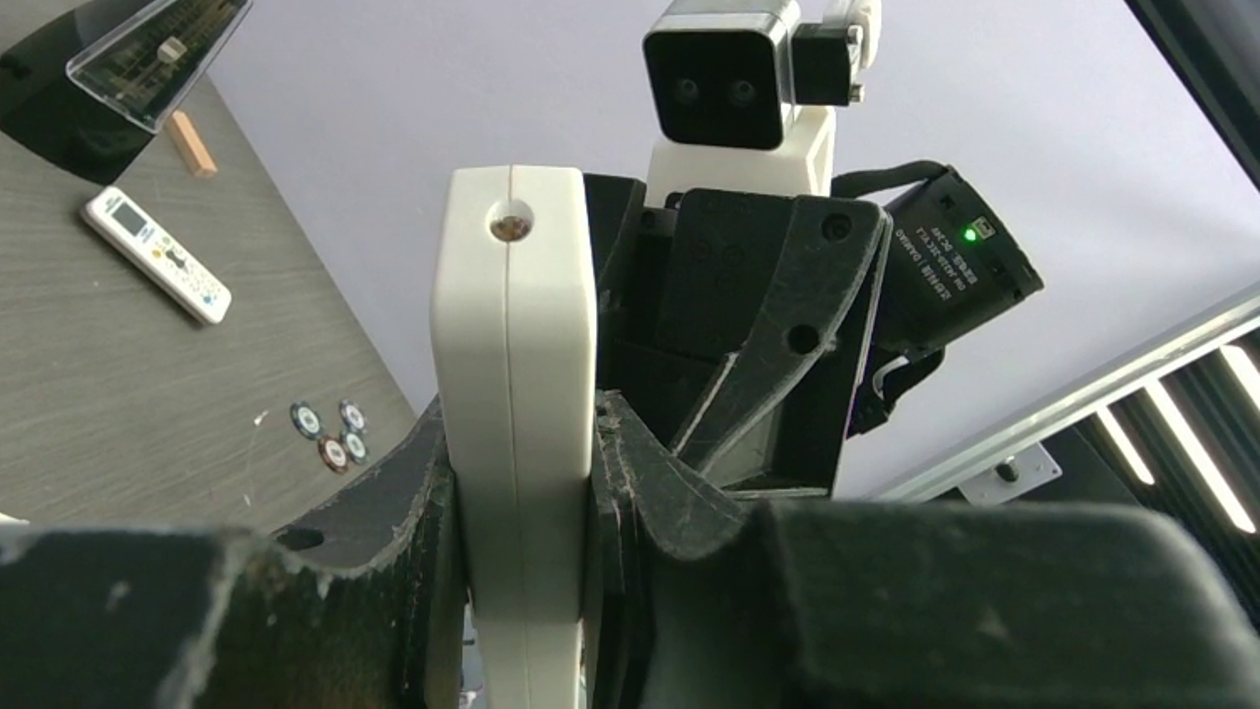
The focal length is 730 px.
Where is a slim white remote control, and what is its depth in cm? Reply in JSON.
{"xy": [118, 218], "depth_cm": 55.9}
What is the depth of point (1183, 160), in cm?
77.8
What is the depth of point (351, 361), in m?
0.820
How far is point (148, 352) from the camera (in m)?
0.539
